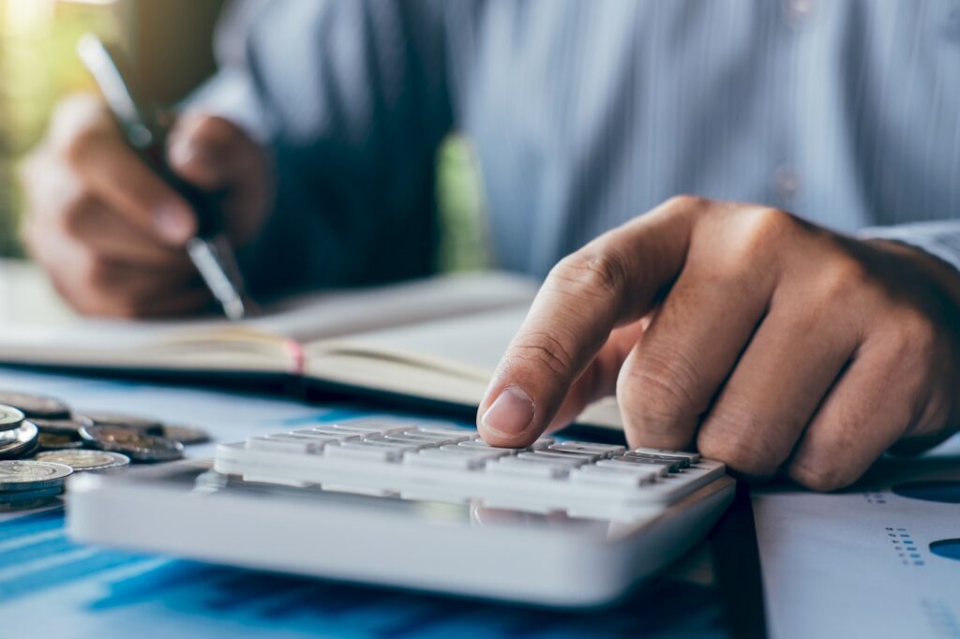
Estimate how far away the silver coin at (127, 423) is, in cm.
46.1
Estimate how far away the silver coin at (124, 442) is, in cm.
41.6
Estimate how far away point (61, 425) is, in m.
0.425
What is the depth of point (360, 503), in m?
0.254
